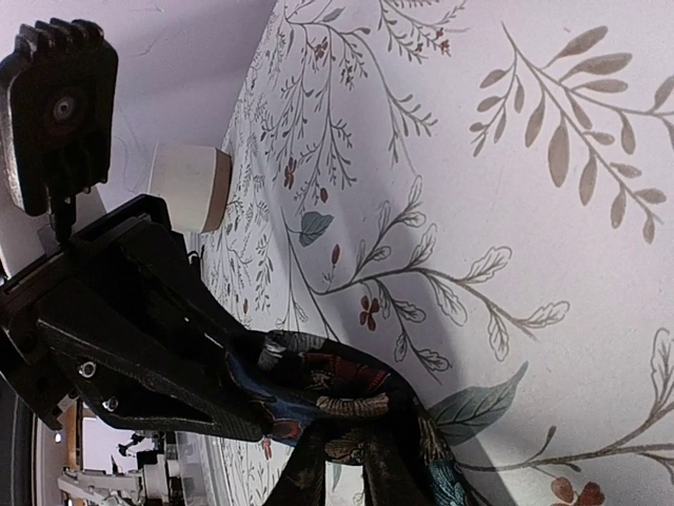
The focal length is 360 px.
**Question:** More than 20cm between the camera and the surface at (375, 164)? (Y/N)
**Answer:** N

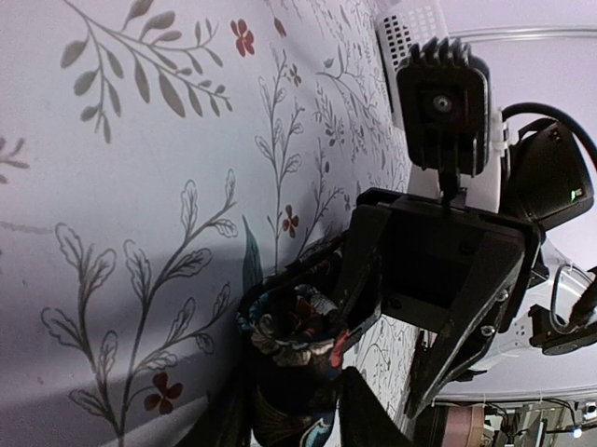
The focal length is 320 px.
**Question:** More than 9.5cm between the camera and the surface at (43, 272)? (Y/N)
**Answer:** N

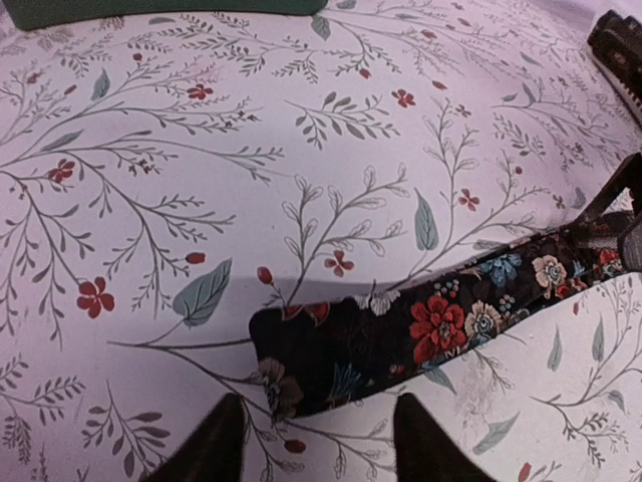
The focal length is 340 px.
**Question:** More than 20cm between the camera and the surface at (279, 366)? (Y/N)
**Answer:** N

